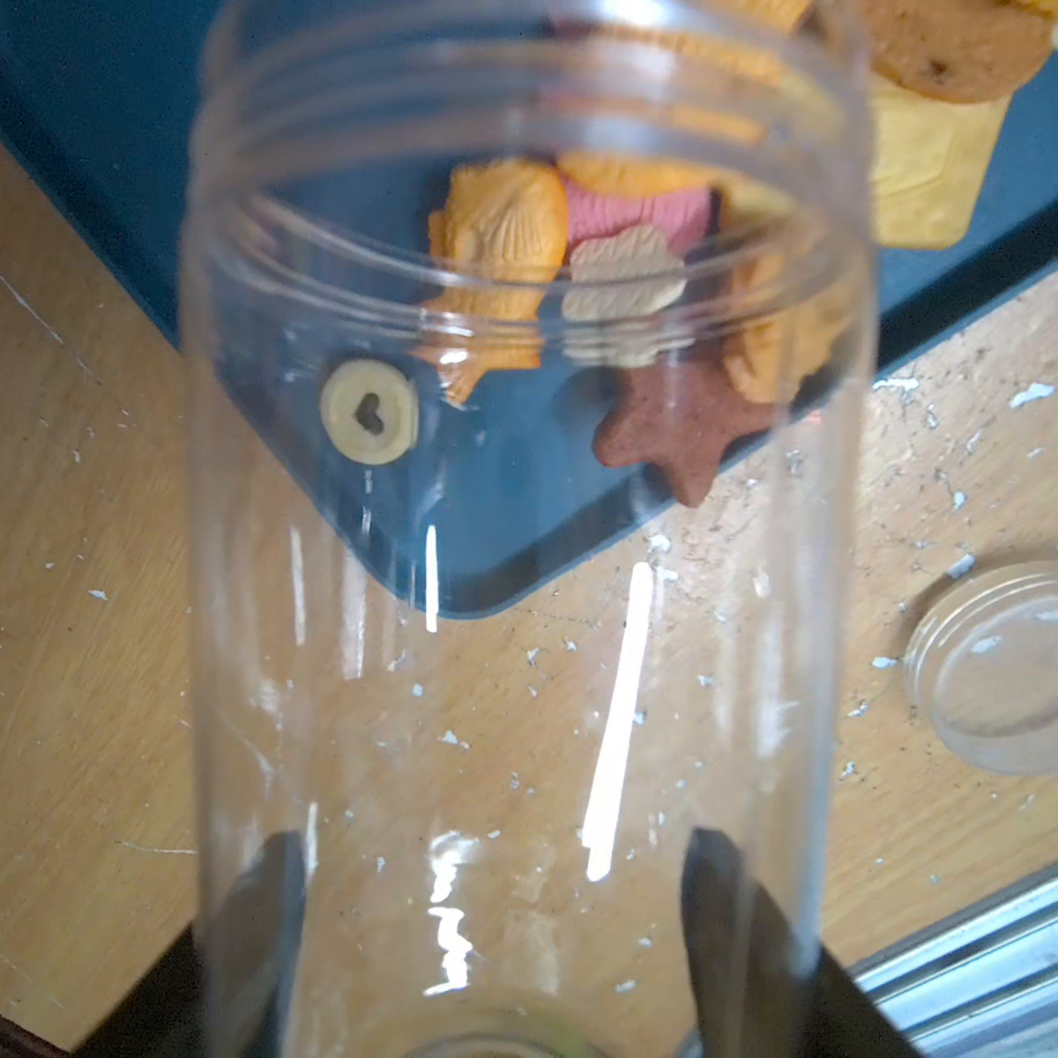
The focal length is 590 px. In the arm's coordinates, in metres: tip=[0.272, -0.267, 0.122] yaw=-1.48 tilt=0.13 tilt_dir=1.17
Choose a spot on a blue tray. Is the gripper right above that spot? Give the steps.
Blue tray: pixel (76, 75)
Where the gripper would land: (519, 552)
Gap right in the image ≈ -0.117 m
Gap up in the image ≈ 0.127 m
Image right, in the arm's axes = (cos(yaw), sin(yaw)) = (cos(-1.48), sin(-1.48)) = (0.091, -0.996)
Image up, in the arm's axes = (-sin(yaw), cos(yaw)) = (0.996, 0.091)
Move = gap right * image right + gap up * image up = -0.117 * (0.091, -0.996) + 0.127 * (0.996, 0.091) = (0.116, 0.128) m
Target = tip + move = (0.272, -0.267) + (0.116, 0.128) = (0.388, -0.139) m
Distance to move = sqrt(0.116^2 + 0.128^2) = 0.173 m
Lined up (within 0.02 m)? 0.173 >= 0.02, so no
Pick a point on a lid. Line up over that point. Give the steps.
Lid: pixel (1039, 663)
Where the gripper would land: (519, 552)
Gap right in the image ≈ 0.163 m
Gap up in the image ≈ -0.024 m
Image right, in the arm's axes = (cos(yaw), sin(yaw)) = (cos(-1.48), sin(-1.48)) = (0.091, -0.996)
Image up, in the arm's axes = (-sin(yaw), cos(yaw)) = (0.996, 0.091)
Move = gap right * image right + gap up * image up = 0.163 * (0.091, -0.996) + (-0.024) * (0.996, 0.091) = (-0.009, -0.165) m
Target = tip + move = (0.272, -0.267) + (-0.009, -0.165) = (0.263, -0.432) m
Distance to move = sqrt((-0.009)^2 + (-0.165)^2) = 0.165 m
Lined up before moving (within 0.02 m)? 0.165 >= 0.02, so no
